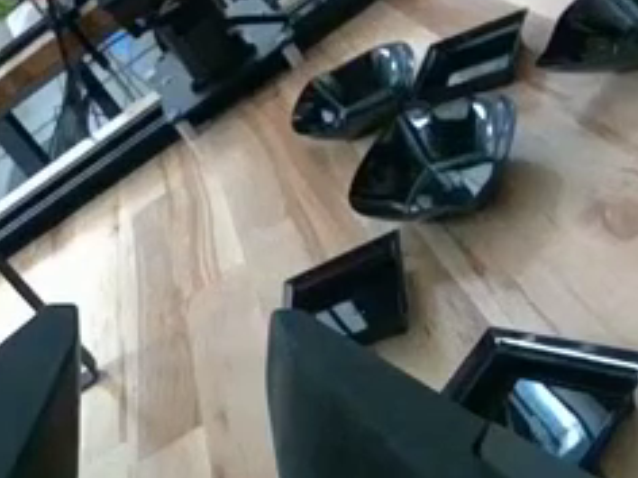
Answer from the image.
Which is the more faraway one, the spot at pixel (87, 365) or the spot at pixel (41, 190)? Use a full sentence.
As for the spot at pixel (87, 365) and the spot at pixel (41, 190), the farther away is the spot at pixel (41, 190).
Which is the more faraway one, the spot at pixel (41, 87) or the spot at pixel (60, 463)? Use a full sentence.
As for the spot at pixel (41, 87) and the spot at pixel (60, 463), the farther away is the spot at pixel (41, 87).
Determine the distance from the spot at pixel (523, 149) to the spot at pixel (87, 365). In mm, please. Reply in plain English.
Straight-line distance, the spot at pixel (523, 149) to the spot at pixel (87, 365): 276 millimeters.
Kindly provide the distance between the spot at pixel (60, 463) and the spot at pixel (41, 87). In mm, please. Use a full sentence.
Measured in 3D, the distance from the spot at pixel (60, 463) to the spot at pixel (41, 87) is 1789 millimeters.
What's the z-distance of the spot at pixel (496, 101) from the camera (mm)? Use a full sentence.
The depth of the spot at pixel (496, 101) is 454 millimeters.
